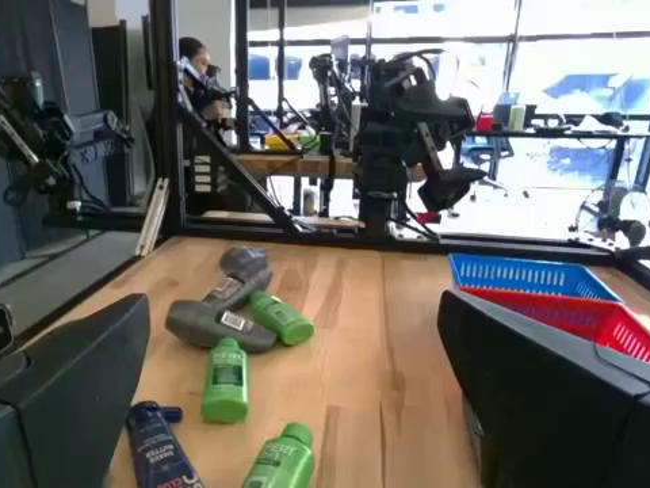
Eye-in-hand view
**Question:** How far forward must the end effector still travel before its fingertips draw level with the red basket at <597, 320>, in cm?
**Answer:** around 27.7 cm

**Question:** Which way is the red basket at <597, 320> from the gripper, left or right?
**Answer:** right

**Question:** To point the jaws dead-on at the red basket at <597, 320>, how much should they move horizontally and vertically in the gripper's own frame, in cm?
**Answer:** 31.4 cm right; 16.2 cm down

